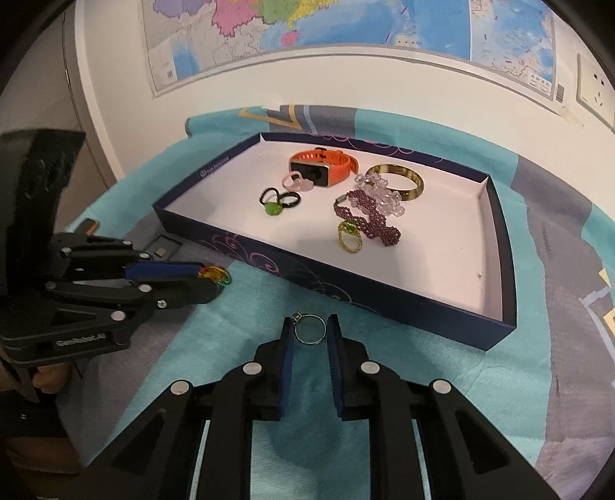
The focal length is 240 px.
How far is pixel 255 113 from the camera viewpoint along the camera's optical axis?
14.66 inches

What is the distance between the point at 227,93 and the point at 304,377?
0.531m

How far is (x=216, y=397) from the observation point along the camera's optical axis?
6.2cm

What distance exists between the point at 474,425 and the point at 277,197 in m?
0.214

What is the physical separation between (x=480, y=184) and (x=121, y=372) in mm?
366

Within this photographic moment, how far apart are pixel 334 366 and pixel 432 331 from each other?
0.068 meters

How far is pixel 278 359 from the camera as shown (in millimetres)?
86

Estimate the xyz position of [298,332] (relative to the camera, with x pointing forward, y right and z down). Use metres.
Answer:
(0.132, -0.006, 0.039)

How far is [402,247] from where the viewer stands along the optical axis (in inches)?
6.52

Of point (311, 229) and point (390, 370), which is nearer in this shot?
point (390, 370)

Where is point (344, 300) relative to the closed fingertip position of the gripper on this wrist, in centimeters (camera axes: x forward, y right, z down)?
(0.9, 2.1, -1.6)

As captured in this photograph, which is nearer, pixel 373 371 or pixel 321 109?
pixel 373 371

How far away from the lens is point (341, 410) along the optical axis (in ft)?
0.221

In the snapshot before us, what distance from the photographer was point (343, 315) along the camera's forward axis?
0.137 m

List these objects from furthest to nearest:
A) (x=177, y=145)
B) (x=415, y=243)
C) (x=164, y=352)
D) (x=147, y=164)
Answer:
1. (x=177, y=145)
2. (x=147, y=164)
3. (x=415, y=243)
4. (x=164, y=352)

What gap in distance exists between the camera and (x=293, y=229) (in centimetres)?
18.8

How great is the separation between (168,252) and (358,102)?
13.20 inches

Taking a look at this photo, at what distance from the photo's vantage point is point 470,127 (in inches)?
9.12

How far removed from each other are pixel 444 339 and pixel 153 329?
19.2 cm

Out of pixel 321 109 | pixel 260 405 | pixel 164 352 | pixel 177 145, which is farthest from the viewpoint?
pixel 177 145

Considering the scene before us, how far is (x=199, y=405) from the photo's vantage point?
0.208 ft

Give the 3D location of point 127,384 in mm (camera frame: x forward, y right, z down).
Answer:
(109, -123, 81)

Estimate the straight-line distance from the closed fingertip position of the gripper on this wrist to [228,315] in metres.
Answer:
0.054

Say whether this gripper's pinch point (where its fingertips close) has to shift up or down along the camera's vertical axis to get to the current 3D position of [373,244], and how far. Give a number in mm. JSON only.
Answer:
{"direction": "up", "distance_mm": 53}

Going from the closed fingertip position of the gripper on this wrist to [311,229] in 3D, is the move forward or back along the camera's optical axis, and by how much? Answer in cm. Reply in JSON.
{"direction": "forward", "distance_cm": 5.7}

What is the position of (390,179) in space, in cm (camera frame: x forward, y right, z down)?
(22.9, 8.7, -9.2)
